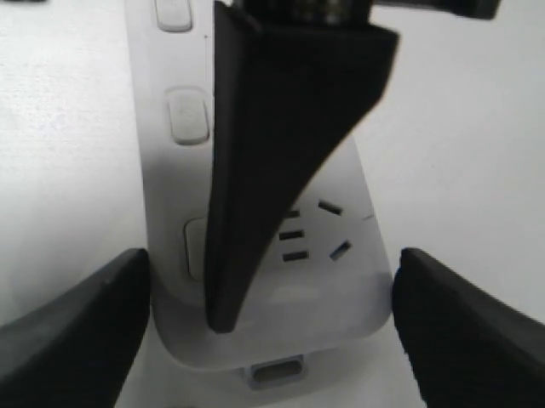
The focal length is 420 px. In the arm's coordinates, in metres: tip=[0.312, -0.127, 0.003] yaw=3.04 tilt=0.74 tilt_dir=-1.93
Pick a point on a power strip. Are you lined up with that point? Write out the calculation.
Power strip: at (341, 290)
Where the gripper would land if it went straight down: (276, 296)
Gap right in the picture ~ 0.016 m
Gap up in the picture ~ 0.002 m
Picture right, in the arm's axes = (cos(yaw), sin(yaw)) = (cos(3.04), sin(3.04)) = (-0.995, 0.101)
Picture up, in the arm's axes = (-sin(yaw), cos(yaw)) = (-0.101, -0.995)
Move = gap right * picture right + gap up * picture up = 0.016 * (-0.995, 0.101) + 0.002 * (-0.101, -0.995) = (-0.016, 0.000) m
Goal = tip + move = (0.312, -0.127) + (-0.016, 0.000) = (0.296, -0.127) m
Distance to move = sqrt((-0.016)**2 + 0.000**2) = 0.016 m
Lined up (within 0.02 m)? 0.016 < 0.02, so yes
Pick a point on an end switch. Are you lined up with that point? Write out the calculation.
End switch: at (193, 250)
Where the gripper would land if it went straight down: (276, 296)
Gap right in the picture ~ -0.024 m
Gap up in the picture ~ 0.012 m
Picture right, in the arm's axes = (cos(yaw), sin(yaw)) = (cos(3.04), sin(3.04)) = (-0.995, 0.101)
Picture up, in the arm's axes = (-sin(yaw), cos(yaw)) = (-0.101, -0.995)
Move = gap right * picture right + gap up * picture up = -0.024 * (-0.995, 0.101) + 0.012 * (-0.101, -0.995) = (0.023, -0.014) m
Goal = tip + move = (0.312, -0.127) + (0.023, -0.014) = (0.335, -0.141) m
Distance to move = sqrt(0.023**2 + (-0.014)**2) = 0.027 m
Lined up (within 0.02 m)? 0.027 >= 0.02, so no
